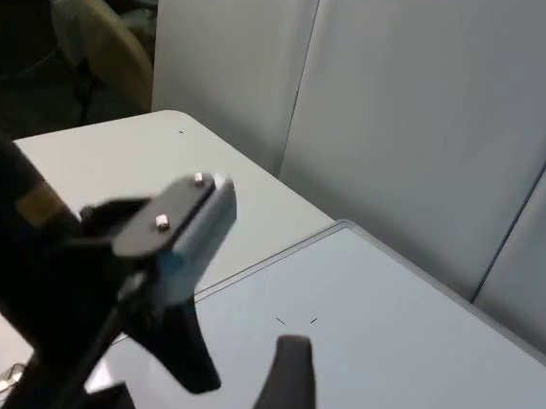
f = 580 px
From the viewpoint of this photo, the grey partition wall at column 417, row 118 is 32 in away.
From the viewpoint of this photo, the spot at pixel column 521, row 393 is 26 in away.
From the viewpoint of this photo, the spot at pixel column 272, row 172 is 41 in away.
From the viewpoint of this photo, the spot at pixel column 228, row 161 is 39 in away.
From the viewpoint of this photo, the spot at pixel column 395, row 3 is 31 in away.
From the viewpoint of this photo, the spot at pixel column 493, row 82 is 28 in away.
